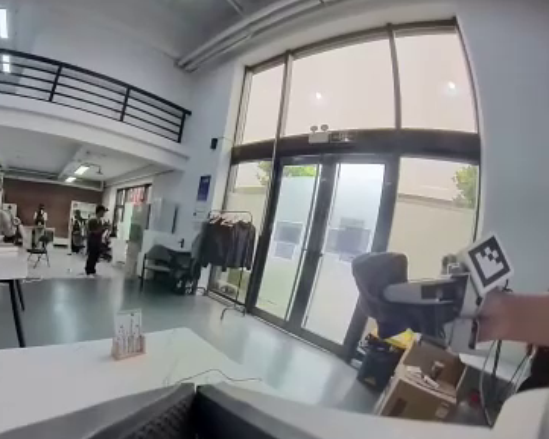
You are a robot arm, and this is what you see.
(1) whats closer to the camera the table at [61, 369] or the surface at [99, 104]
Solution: The table at [61, 369].
